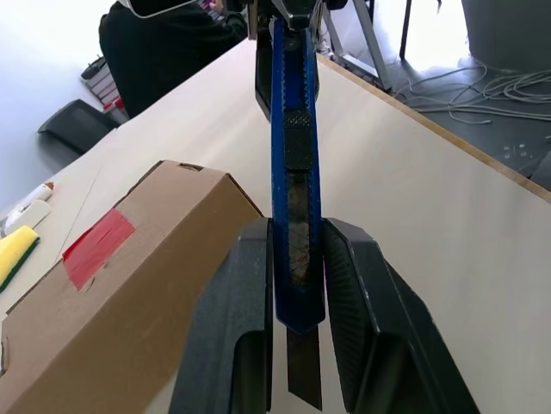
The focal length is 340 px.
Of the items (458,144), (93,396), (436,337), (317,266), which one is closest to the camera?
(436,337)

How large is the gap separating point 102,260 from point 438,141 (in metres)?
0.24

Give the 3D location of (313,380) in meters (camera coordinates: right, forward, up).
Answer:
(0.010, 0.091, -0.047)

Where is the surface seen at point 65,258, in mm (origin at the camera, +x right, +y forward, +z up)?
(-128, 205, -31)

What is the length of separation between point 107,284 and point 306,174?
11.1cm

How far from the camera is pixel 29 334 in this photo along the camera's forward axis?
164 millimetres

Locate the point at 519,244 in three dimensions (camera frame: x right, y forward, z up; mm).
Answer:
(121, 166, -18)

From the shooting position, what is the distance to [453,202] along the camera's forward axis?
0.21 metres

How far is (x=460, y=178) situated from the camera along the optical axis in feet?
0.71

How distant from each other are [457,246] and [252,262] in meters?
0.15

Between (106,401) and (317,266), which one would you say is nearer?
(317,266)

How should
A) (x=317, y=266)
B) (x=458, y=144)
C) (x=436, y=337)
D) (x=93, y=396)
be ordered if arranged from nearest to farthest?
(x=436, y=337) → (x=317, y=266) → (x=93, y=396) → (x=458, y=144)

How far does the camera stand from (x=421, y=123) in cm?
28.3

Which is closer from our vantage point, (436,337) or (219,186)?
(436,337)

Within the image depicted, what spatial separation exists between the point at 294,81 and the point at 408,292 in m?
0.09

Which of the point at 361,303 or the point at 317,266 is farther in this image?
the point at 317,266

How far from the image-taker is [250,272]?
0.07 metres

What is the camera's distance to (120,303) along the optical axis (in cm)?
14.8

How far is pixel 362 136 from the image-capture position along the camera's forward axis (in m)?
0.31

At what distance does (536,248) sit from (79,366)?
21.5 centimetres

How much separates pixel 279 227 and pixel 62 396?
0.415 feet

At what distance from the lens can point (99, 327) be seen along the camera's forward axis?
14.5cm

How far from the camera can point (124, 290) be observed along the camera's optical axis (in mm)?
148
